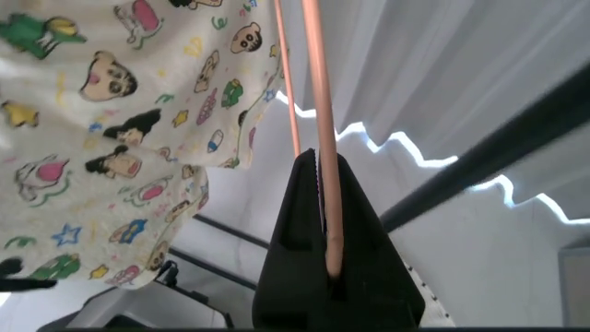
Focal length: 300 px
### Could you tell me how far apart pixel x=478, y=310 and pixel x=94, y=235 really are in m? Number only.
1.197

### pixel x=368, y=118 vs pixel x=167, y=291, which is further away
pixel x=368, y=118

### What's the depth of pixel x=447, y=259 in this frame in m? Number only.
1.094

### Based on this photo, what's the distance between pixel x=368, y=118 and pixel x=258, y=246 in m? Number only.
0.593

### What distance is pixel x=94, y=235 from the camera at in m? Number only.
0.366

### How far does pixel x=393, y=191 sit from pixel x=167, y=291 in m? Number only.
0.849

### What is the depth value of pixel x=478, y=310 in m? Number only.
1.039

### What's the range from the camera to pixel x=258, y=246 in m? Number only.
1.065

